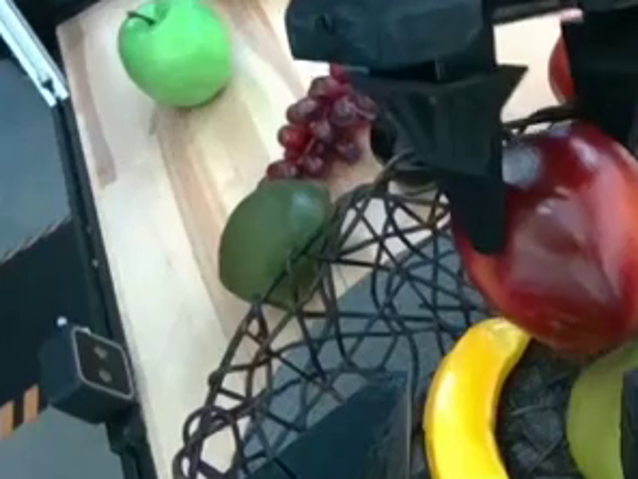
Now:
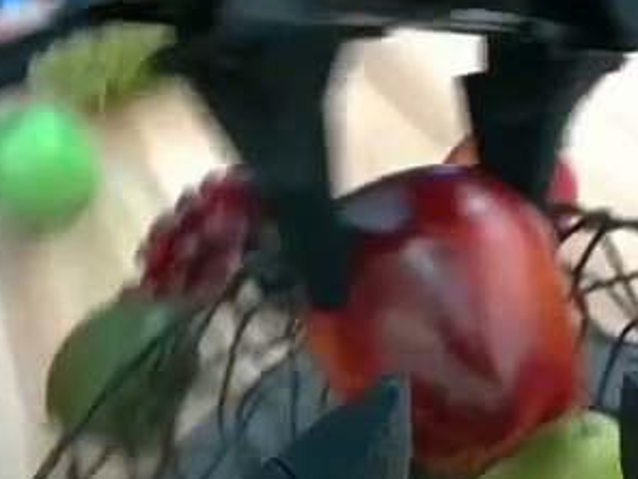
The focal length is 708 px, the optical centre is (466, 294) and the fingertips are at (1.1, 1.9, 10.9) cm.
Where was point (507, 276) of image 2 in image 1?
[617, 221]
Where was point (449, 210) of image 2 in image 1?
[573, 171]
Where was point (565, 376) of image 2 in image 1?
out of view
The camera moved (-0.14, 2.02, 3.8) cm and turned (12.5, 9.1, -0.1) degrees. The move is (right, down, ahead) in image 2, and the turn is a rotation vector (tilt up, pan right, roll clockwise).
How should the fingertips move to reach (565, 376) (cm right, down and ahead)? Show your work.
Match in image 1: out of view, so can't triangulate
Depth by eye ≈ 18.4 cm
Right of the camera = (x - centre x) · depth / focal length = (565 - 466) · 18.4 / 708 = 2.6 cm
Down from the camera = (y - centre y) · depth / focal length = (376 - 294) · 18.4 / 708 = 2.1 cm
Offset = (right, down, depth) - fingertips = (2.6, 2.1, 18.4) - (1.1, 1.9, 10.9) = (1.5, 0.2, 7.5) cm
Between the fingers? no
